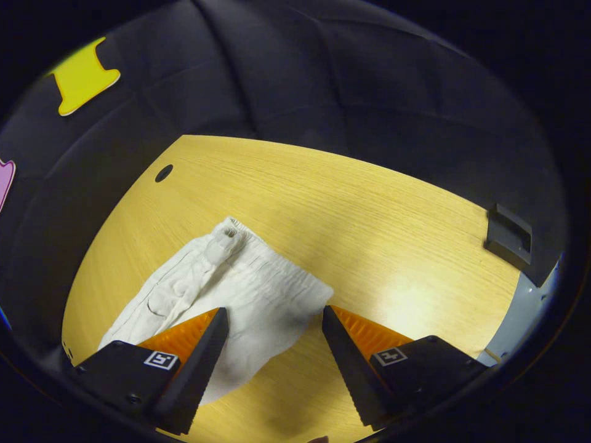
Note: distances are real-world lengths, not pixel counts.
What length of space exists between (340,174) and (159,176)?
41.1 centimetres

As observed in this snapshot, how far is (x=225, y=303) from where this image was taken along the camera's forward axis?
17.0 cm

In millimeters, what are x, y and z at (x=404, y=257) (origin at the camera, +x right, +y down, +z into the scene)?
(111, 40, 175)

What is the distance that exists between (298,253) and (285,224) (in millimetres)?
45

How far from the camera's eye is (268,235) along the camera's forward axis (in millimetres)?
224

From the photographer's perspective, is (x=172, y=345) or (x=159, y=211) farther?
(x=159, y=211)

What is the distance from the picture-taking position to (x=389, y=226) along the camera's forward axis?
0.647 ft

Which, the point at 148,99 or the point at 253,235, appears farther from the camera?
the point at 148,99

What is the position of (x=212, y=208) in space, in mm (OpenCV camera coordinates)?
(-123, -22, 275)

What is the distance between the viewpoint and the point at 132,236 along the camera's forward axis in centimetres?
29.5

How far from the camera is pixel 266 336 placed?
0.147m

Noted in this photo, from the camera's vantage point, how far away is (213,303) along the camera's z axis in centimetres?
17.2

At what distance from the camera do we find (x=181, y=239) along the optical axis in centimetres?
25.6

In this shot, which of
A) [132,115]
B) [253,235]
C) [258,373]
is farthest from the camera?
[132,115]

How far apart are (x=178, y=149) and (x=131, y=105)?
21.4 centimetres

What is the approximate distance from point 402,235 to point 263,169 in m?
0.224

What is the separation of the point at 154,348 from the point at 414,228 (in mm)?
249

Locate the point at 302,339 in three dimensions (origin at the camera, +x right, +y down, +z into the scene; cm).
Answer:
(1.0, 11.8, 14.5)

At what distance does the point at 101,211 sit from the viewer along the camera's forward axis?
35.0 centimetres

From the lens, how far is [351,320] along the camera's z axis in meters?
0.116

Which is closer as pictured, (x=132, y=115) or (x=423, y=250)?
(x=423, y=250)

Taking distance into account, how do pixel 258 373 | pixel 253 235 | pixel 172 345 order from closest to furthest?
1. pixel 172 345
2. pixel 258 373
3. pixel 253 235

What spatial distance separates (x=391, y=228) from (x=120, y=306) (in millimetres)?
440
